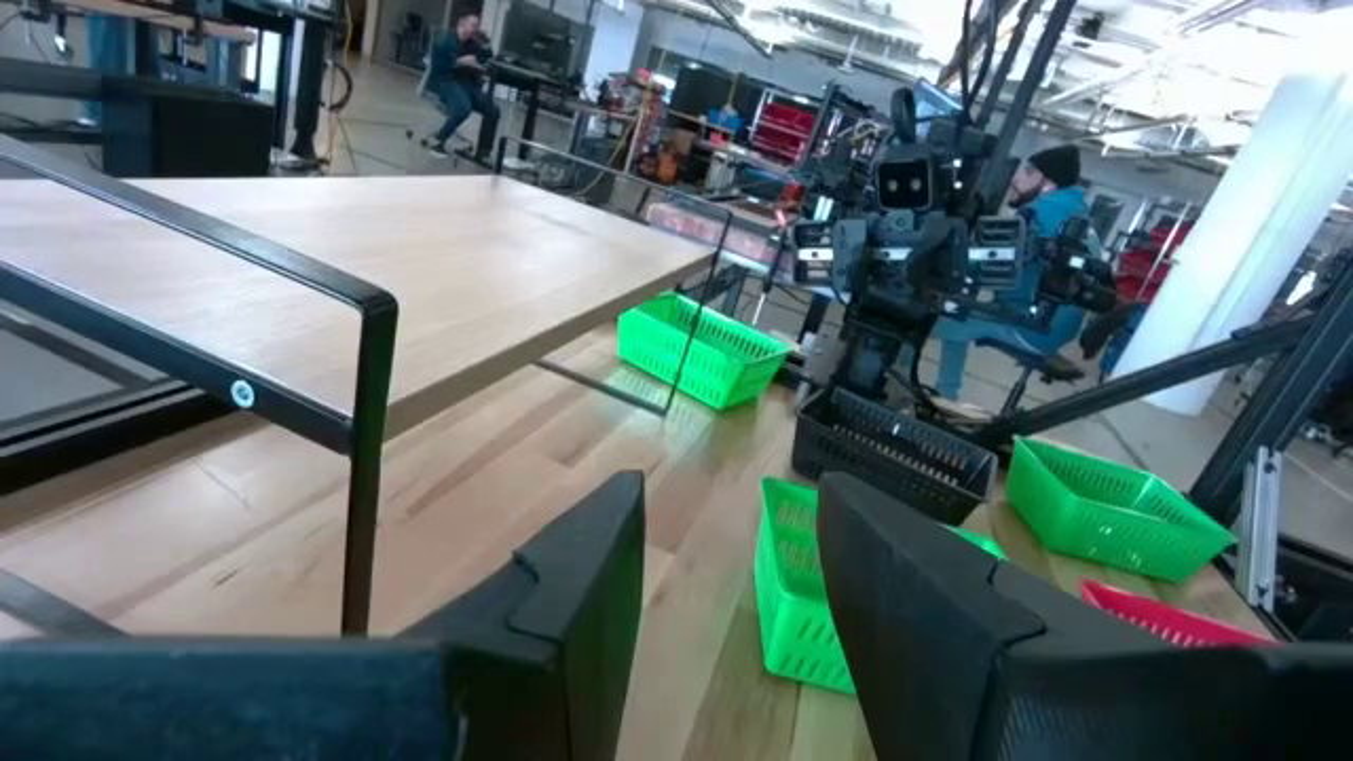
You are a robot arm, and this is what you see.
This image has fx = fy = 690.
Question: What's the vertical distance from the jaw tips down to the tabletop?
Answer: 19.1 centimeters

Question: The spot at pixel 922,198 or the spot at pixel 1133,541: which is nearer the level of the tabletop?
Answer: The spot at pixel 1133,541

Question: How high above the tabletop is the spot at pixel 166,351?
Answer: 14.6 centimeters

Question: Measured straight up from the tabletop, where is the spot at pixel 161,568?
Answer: 0.0 centimeters

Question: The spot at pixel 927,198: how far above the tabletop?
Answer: 23.1 centimeters

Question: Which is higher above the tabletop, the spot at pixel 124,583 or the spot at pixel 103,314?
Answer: The spot at pixel 103,314

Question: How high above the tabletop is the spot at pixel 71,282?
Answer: 15.1 centimeters

